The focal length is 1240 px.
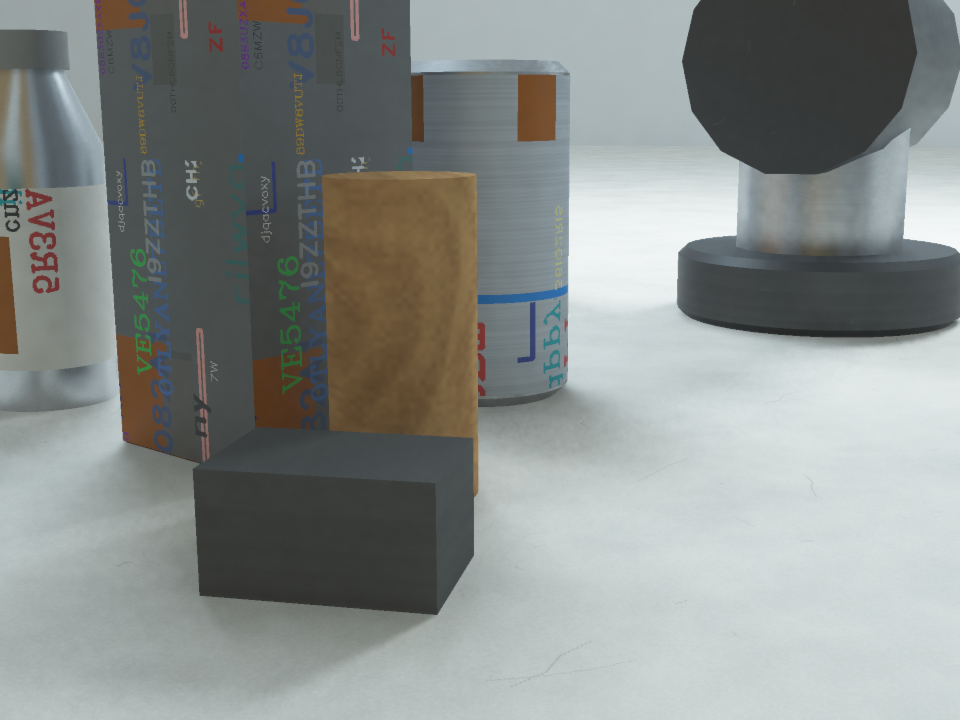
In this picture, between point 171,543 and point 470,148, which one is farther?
point 470,148

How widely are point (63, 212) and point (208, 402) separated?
0.113 m

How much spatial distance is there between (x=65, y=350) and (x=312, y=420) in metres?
0.123

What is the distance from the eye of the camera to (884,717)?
0.220m

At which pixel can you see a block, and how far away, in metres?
(336, 519), 0.266 metres

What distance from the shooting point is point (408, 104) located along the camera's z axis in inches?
15.30

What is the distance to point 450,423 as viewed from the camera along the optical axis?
0.332 metres

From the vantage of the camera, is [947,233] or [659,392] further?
[947,233]

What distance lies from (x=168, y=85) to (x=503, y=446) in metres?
0.150

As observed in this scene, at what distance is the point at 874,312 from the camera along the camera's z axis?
0.573 meters

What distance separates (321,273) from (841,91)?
300 mm

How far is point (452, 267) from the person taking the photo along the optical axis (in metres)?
0.324

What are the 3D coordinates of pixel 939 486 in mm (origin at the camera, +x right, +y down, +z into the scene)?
(130, 36, 353)

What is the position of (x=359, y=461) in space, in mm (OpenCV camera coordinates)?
(-27, 23, 276)

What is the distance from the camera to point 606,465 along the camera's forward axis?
1.231 feet

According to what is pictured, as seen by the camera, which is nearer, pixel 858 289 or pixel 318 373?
pixel 318 373

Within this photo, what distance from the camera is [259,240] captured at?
0.350m

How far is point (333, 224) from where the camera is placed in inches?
12.79
